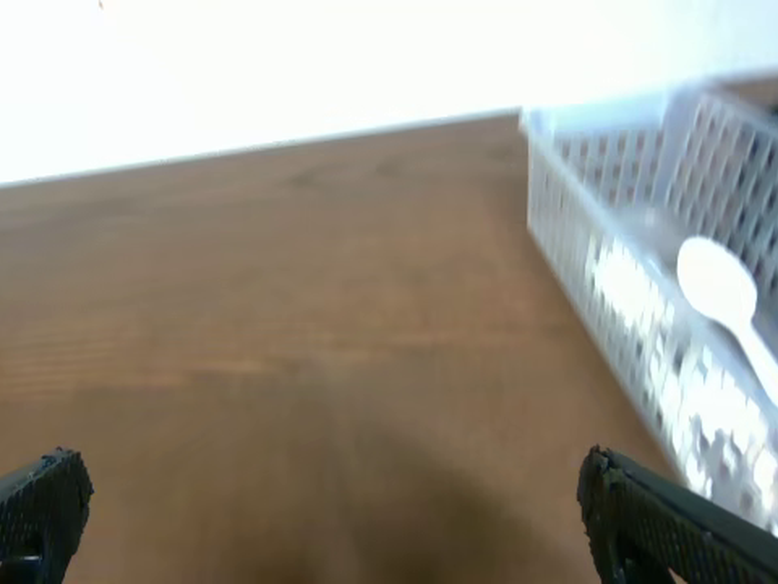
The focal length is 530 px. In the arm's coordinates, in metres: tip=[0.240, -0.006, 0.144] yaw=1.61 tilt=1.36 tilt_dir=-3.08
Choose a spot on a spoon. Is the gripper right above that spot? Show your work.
Spoon: pixel (722, 292)
Where the gripper would land: below the picture
Offset right in the picture ≈ 0.220 m
Offset up in the picture ≈ 0.190 m
Picture right, in the arm's axes = (cos(yaw), sin(yaw)) = (cos(1.61), sin(1.61)) = (-0.039, 0.999)
Picture up, in the arm's axes = (-sin(yaw), cos(yaw)) = (-0.999, -0.039)
Move = offset right * picture right + offset up * picture up = 0.220 * (-0.039, 0.999) + 0.190 * (-0.999, -0.039) = (-0.198, 0.212) m
Target = tip + move = (0.240, -0.006) + (-0.198, 0.212) = (0.042, 0.206) m
Length of the move = sqrt((-0.198)^2 + 0.212^2) = 0.290 m
Lined up (within 0.02 m)? 0.290 >= 0.02, so no
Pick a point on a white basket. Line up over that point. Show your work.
White basket: pixel (649, 211)
Where the gripper would land: below the picture
Offset right in the picture ≈ 0.229 m
Offset up in the picture ≈ 0.297 m
Picture right, in the arm's axes = (cos(yaw), sin(yaw)) = (cos(1.61), sin(1.61)) = (-0.039, 0.999)
Picture up, in the arm's axes = (-sin(yaw), cos(yaw)) = (-0.999, -0.039)
Move = offset right * picture right + offset up * picture up = 0.229 * (-0.039, 0.999) + 0.297 * (-0.999, -0.039) = (-0.306, 0.217) m
Target = tip + move = (0.240, -0.006) + (-0.306, 0.217) = (-0.066, 0.211) m
Length of the move = sqrt((-0.306)^2 + 0.217^2) = 0.375 m
Lined up before moving (within 0.02 m)? 0.375 >= 0.02, so no
